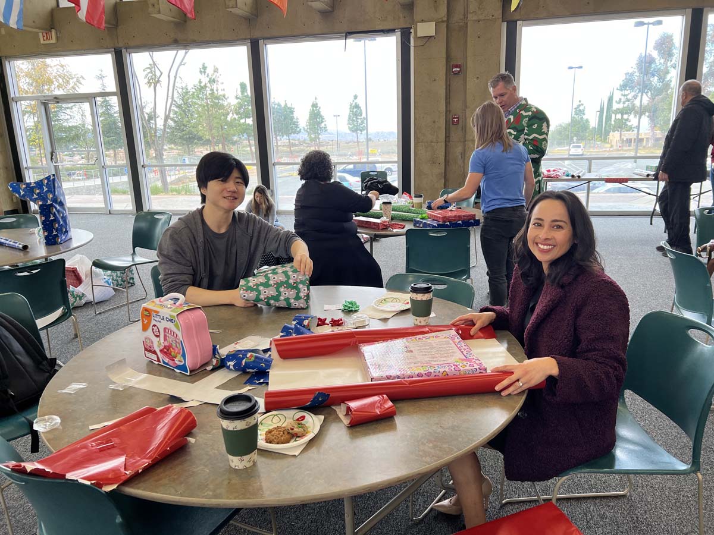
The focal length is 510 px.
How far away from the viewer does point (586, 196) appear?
8.09 m

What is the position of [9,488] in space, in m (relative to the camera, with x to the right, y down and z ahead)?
(-1.57, 1.00, 2.32)

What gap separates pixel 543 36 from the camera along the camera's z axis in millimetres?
7676

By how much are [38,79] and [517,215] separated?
9.76m

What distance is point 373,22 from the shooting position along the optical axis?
786 centimetres

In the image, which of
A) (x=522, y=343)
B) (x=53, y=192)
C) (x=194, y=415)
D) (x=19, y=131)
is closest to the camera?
(x=194, y=415)

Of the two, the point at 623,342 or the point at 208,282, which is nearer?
the point at 623,342

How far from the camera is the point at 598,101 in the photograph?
25.7 ft

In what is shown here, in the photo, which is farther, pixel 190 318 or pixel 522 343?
pixel 522 343

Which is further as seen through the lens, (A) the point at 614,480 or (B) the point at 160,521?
(A) the point at 614,480

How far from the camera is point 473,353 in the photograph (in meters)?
1.56

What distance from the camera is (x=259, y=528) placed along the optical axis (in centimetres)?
195

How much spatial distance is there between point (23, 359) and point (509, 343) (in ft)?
6.10

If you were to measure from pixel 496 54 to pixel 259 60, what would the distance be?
12.4 feet

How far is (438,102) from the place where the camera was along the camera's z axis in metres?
7.71

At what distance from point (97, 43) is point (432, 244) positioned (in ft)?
26.8

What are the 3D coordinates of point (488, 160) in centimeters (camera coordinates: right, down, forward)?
(91, -74, 355)

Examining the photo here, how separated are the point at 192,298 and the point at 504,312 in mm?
1271

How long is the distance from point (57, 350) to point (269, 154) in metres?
5.76

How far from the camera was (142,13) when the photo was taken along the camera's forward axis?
8.51 m

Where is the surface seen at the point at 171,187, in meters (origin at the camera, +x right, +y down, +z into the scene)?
(-3.50, -1.51, 9.66)

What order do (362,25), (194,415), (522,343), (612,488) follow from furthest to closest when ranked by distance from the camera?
(362,25)
(612,488)
(522,343)
(194,415)

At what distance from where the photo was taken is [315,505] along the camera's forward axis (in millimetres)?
2119
